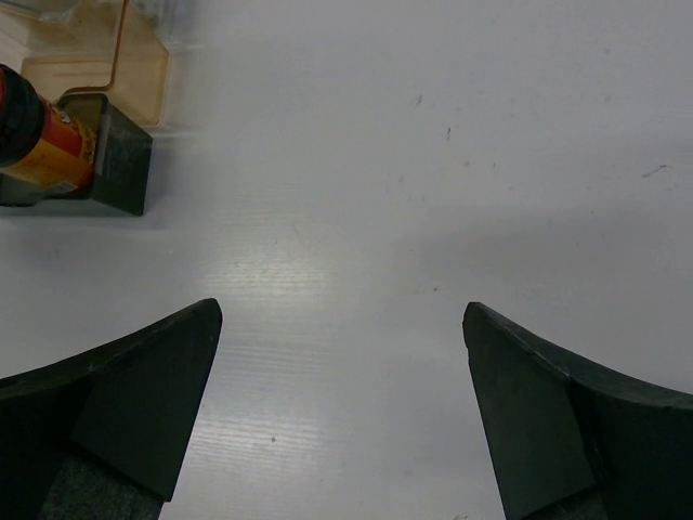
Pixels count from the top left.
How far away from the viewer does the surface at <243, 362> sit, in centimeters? The depth is 32.4 centimeters.
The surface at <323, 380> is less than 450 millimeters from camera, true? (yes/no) yes
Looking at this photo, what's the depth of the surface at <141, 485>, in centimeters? Roughly 9.8 centimeters.
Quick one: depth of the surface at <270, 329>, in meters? That's 0.326 meters.
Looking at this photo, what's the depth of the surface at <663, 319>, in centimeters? Around 29.0 centimeters.
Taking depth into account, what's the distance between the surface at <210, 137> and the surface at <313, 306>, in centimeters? About 17.0 centimeters apart.
